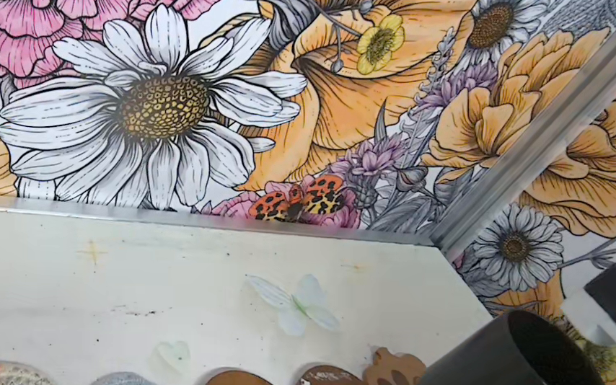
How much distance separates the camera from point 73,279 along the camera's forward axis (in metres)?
0.443

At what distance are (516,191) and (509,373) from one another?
51.7 centimetres

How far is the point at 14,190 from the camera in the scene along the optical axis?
49.5 cm

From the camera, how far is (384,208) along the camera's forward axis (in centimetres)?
84.0

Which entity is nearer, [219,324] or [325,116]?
[219,324]

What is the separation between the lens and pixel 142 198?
59.2cm

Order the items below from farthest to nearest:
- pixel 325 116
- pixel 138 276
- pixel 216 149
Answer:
pixel 325 116 → pixel 216 149 → pixel 138 276

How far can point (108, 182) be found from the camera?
55.1cm

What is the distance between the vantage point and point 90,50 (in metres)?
0.444

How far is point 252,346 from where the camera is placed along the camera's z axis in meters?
0.513

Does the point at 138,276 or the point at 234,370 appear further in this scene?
the point at 138,276

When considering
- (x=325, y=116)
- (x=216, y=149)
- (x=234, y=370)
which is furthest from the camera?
(x=325, y=116)

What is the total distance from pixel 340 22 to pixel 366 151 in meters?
0.203

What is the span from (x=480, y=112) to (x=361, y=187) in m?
0.176

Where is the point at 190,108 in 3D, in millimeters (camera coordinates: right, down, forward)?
(-134, -89, 542)

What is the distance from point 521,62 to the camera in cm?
74.8

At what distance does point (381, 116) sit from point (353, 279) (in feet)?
0.665

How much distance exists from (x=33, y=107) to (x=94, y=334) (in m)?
0.227

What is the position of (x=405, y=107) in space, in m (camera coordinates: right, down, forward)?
(0.112, -0.100, 0.704)

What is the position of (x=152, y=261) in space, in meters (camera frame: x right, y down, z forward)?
(-0.173, 0.072, 0.521)

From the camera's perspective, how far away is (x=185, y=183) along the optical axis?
60.9 cm

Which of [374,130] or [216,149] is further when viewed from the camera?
[374,130]

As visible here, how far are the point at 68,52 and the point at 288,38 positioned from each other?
0.767ft
